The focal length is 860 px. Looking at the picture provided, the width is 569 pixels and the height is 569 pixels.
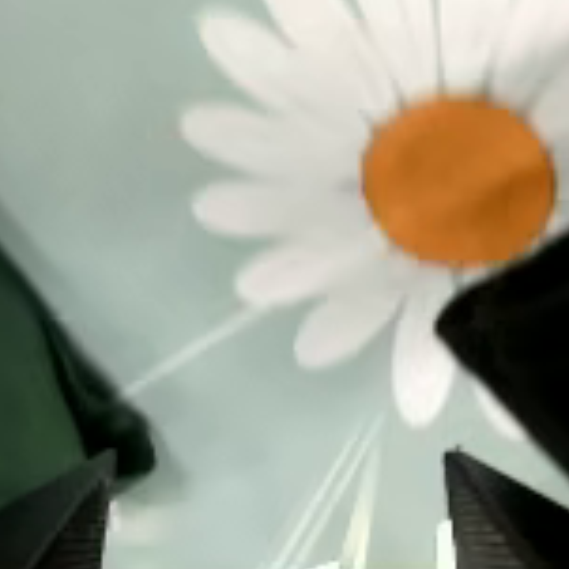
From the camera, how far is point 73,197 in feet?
0.725

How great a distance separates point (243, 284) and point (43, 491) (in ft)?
0.238

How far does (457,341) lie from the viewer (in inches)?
7.83

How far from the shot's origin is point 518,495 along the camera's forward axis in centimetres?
16.7

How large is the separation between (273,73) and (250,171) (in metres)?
0.024

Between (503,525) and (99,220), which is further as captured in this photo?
(99,220)

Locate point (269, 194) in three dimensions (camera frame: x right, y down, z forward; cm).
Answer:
(-0.3, -2.1, 19.9)

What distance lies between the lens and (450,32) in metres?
0.168

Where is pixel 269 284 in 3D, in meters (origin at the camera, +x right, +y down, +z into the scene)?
(-0.004, 0.000, 0.211)

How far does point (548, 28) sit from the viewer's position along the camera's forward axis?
161 millimetres

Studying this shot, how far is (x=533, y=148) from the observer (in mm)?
173

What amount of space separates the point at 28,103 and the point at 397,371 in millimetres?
111

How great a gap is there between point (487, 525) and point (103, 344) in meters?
0.121

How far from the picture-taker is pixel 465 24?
16.6cm

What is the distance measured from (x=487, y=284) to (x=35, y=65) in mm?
117

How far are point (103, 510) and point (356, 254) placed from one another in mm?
79

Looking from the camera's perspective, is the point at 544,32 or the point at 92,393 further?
the point at 92,393

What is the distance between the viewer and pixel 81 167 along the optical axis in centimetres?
21.6

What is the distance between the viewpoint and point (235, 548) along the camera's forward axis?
263 mm

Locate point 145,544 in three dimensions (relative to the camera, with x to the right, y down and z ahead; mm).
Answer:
(-45, 84, 277)
